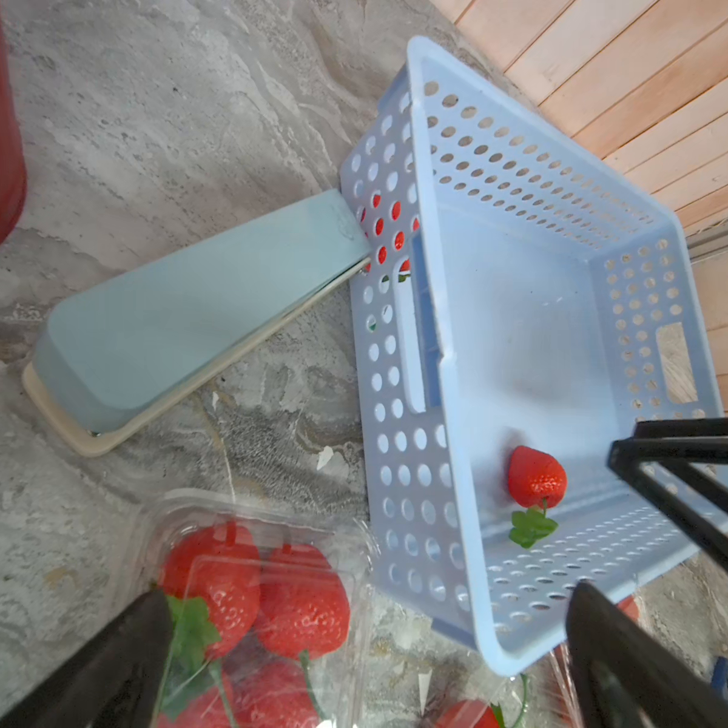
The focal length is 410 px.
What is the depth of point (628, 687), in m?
0.07
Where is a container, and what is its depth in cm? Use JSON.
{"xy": [528, 322], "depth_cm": 34.0}
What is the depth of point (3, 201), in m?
0.14
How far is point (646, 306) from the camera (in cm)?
38.2
